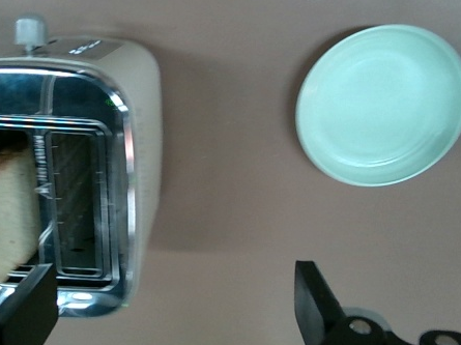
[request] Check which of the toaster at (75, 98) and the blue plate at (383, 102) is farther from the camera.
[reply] the blue plate
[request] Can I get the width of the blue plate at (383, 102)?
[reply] 0.20 m
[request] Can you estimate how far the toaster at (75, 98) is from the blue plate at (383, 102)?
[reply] 0.37 m
